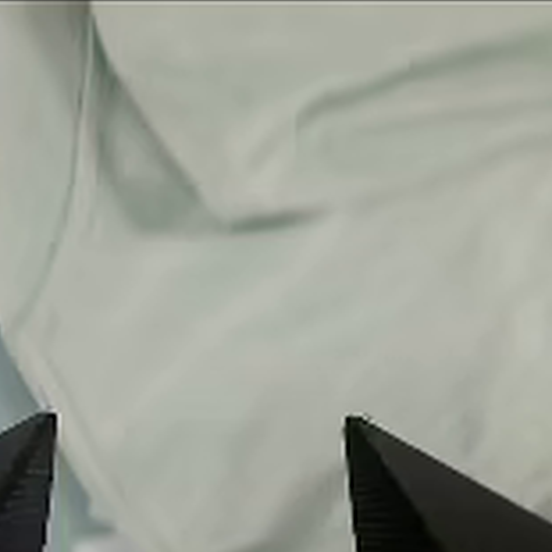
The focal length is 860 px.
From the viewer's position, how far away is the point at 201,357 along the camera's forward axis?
10.69 inches

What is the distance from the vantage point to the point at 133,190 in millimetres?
234

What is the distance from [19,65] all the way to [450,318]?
0.566 ft

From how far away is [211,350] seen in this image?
0.272 m

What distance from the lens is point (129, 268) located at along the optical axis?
24.6 centimetres

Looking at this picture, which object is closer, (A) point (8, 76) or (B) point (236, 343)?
(A) point (8, 76)

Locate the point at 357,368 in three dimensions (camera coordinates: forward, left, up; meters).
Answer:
(0.301, -0.029, -0.032)

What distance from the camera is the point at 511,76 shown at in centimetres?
26.5

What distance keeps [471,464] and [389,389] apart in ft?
0.219

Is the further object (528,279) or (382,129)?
(528,279)

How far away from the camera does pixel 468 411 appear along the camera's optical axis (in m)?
0.336

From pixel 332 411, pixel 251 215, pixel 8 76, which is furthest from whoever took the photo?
pixel 332 411

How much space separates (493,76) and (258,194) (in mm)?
79

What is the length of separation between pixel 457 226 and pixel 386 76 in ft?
0.206

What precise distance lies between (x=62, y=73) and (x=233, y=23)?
4.6cm

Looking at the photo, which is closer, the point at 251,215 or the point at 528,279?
the point at 251,215

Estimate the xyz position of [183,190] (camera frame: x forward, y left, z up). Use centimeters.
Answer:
(24.0, 2.6, 2.4)

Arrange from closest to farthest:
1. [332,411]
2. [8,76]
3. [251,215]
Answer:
[8,76], [251,215], [332,411]

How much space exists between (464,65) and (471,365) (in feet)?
0.384

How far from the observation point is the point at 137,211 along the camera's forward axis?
238 mm

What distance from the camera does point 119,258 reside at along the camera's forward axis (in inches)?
9.55

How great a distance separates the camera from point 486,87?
0.263m

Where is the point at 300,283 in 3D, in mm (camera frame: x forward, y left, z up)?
(273, -8, -2)
